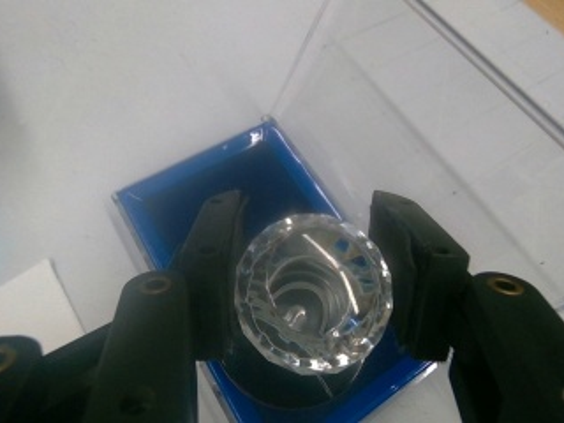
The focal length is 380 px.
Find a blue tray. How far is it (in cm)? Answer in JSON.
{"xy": [252, 163], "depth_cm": 18.5}
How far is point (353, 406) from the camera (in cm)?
14.3
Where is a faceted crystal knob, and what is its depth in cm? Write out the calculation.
Location: (314, 277)
Endpoints: (313, 215), (313, 372)
Size in the image = 372 - 215 = 157 px
True size ≈ 3.3 cm
Distance from the camera = focal length × true size / size in the image = 380 × 3.3 / 157 = 8.0 cm
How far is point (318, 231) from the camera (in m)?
0.086
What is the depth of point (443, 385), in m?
0.162
